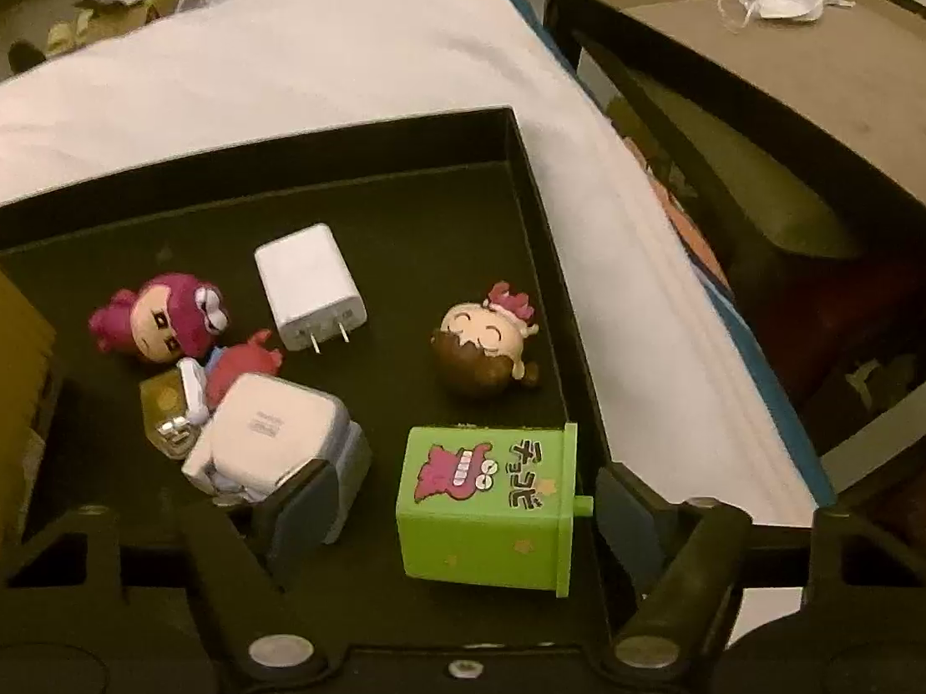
Tap the brown-haired figurine on its right side, camera view. Does the brown-haired figurine end up closer or farther, relative to the pink doll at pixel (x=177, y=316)?
Closer.
In a mirror-image copy of the picture, is the pink doll farther left than the white charger?
No.
To shove the white charger toward the middle of the image, which side of it do you press on, left or right?
Left.
